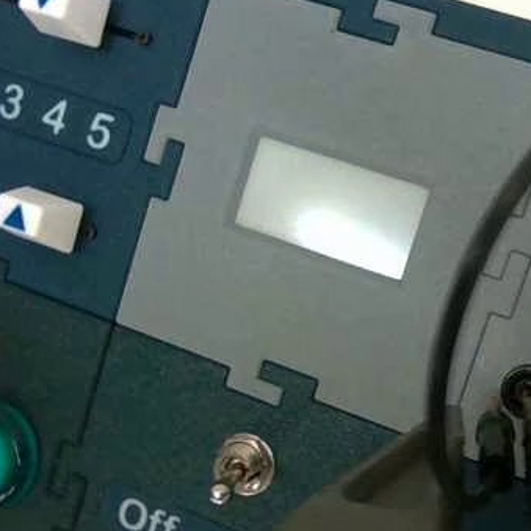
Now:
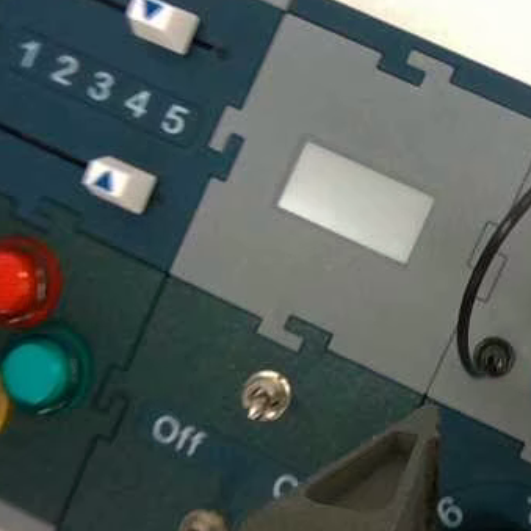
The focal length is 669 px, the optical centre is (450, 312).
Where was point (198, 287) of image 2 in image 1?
[150, 336]
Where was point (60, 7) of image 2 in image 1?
out of view
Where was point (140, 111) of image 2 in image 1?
[59, 127]
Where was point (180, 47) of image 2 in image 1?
[92, 39]
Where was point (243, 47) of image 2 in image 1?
[170, 28]
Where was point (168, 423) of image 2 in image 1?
[134, 507]
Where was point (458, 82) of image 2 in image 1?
[442, 32]
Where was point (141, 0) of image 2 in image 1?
out of view
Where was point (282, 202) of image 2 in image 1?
[239, 218]
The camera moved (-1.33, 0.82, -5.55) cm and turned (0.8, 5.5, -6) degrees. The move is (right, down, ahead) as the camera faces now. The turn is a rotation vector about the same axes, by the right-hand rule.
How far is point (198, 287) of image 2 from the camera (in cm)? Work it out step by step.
Same point in image 1: (150, 336)
Lens distortion: small
With the camera's turn undone = (150, 336) rotated by (-0.8, -5.5, 6) degrees = (68, 310)
Disparity in x = 68 - 198 = -130 px
Pixels from centre = 68 - 450 = -382 px
Depth = (focal length × move right - pixels from centre × move ahead) / disparity = (669 × (-1.33) - (-382) × (-5.55)) / (-130) = (-889.77 - 2120.1) / (-130) = -3009.87 / (-130) = 23.2 cm
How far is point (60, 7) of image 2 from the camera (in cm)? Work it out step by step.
Same point in image 1: out of view, so can't triangulate
Depth by eye ≈ 23.4 cm
